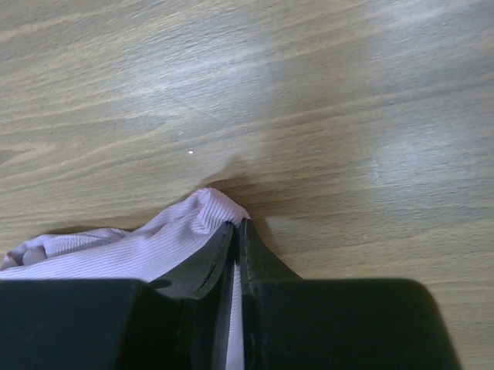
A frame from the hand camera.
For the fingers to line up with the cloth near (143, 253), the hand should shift 2 in left.
